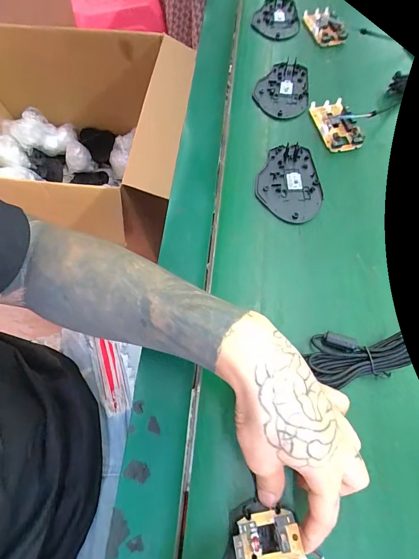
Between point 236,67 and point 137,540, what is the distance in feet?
1.89

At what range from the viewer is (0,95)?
872 mm

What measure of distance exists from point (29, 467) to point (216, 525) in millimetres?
179

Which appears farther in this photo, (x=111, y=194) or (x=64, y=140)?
(x=64, y=140)

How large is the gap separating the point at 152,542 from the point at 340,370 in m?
0.20

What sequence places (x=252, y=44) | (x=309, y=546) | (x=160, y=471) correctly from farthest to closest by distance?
(x=252, y=44) > (x=160, y=471) > (x=309, y=546)

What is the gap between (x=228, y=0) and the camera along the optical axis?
1.754ft

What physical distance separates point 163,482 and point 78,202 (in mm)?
442

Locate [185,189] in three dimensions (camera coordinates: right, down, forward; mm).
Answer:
(-27, -102, 358)

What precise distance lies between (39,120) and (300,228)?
0.84m

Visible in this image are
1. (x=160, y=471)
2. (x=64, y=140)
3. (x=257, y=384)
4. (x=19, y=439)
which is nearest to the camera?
(x=257, y=384)

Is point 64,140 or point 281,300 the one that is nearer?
point 281,300

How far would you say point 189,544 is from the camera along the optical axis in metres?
0.24

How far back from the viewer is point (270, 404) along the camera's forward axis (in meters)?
0.19

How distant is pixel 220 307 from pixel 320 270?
15.3 cm

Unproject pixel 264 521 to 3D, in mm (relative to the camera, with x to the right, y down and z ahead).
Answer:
(39, 173, 226)

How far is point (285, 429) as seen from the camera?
187 mm

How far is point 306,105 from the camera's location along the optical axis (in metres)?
0.43

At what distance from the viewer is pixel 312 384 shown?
0.21 m

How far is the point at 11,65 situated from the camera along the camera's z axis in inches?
30.64

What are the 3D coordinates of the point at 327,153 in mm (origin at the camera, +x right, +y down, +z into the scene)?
(148, -159, 396)

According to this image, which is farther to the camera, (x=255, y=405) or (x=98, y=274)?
(x=98, y=274)

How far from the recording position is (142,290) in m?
0.23
